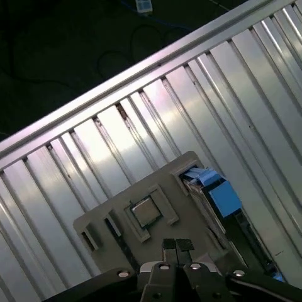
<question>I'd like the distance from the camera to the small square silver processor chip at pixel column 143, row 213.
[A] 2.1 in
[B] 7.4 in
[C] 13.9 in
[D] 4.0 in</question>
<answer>[C]</answer>
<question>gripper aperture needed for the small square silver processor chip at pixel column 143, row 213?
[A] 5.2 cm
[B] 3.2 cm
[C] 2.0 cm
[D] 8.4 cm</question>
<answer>[B]</answer>
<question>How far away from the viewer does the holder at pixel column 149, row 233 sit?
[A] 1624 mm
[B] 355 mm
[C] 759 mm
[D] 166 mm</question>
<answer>[B]</answer>
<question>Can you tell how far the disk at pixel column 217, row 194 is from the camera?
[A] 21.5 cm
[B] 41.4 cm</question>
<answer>[A]</answer>
